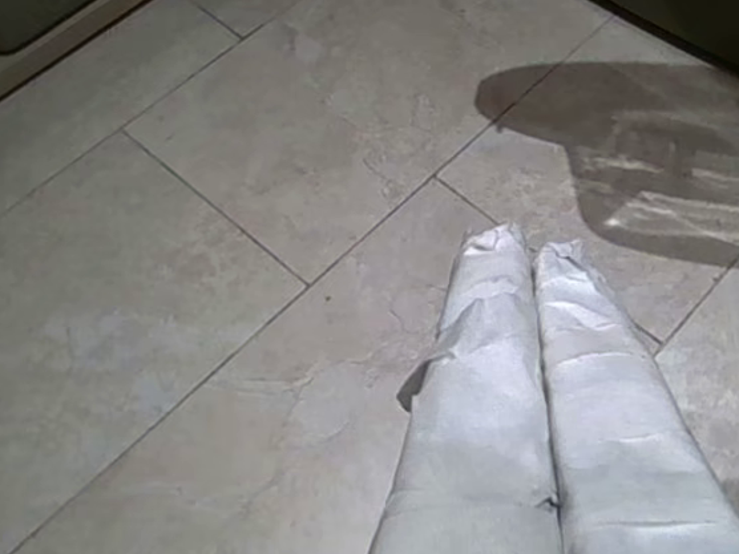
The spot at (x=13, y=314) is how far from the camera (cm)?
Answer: 100.8 cm
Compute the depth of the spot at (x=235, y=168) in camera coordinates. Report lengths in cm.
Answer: 109.0 cm
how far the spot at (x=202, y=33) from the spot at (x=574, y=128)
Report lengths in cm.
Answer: 52.1 cm
